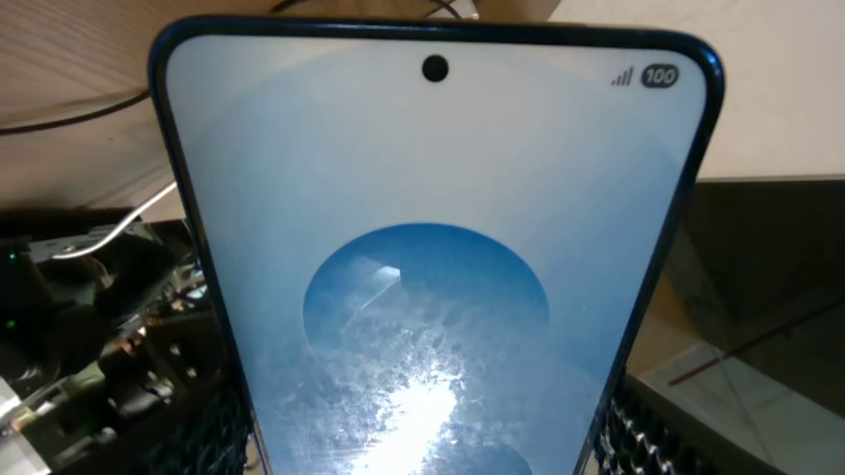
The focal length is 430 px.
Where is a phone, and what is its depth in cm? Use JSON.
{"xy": [436, 169], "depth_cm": 6.4}
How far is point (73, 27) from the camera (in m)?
0.236
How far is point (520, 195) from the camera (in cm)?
6.5
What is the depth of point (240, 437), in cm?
8.9
